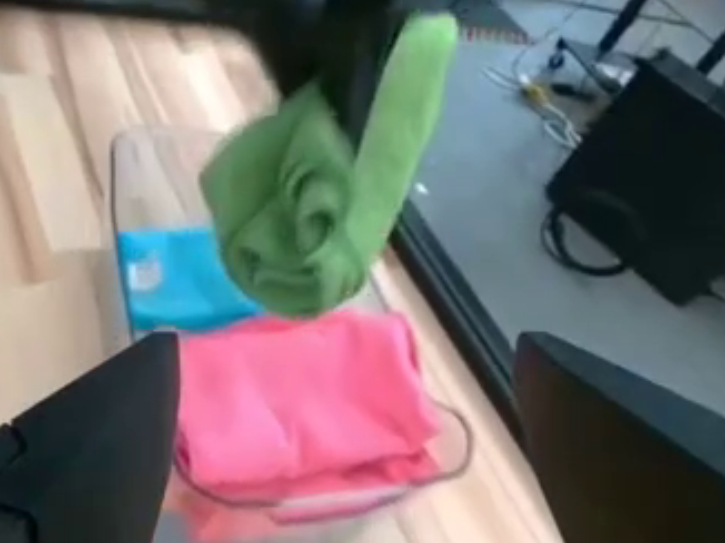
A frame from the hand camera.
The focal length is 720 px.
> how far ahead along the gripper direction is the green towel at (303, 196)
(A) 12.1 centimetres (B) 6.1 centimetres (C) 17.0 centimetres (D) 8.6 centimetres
C
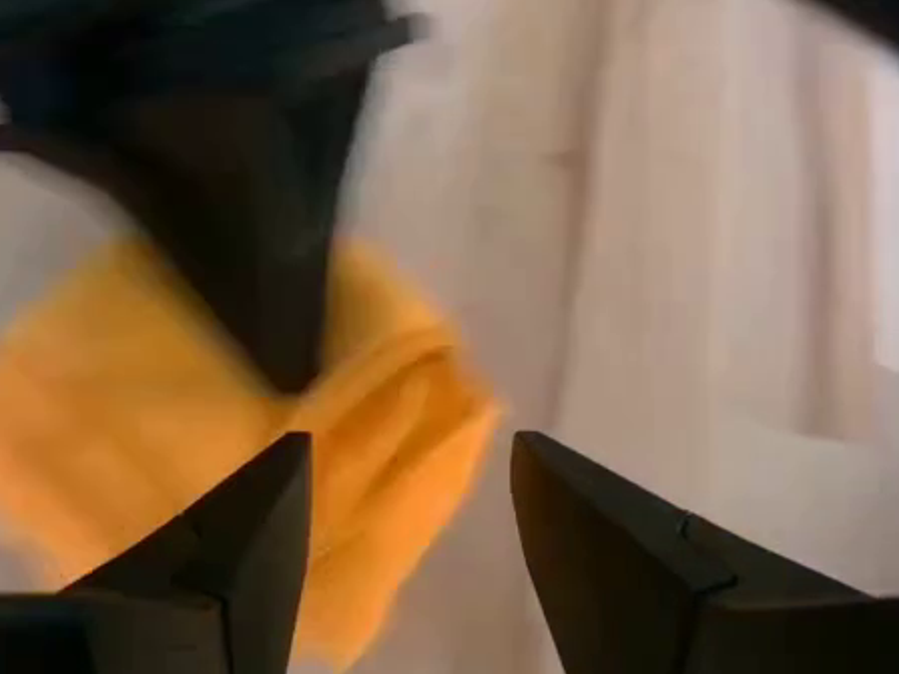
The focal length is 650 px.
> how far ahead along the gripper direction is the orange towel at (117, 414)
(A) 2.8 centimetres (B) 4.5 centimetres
A
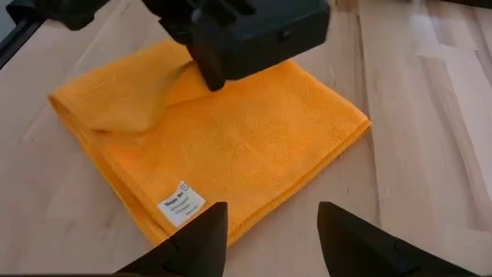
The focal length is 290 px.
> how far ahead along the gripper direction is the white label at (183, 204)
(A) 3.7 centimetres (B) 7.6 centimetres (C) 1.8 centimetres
B
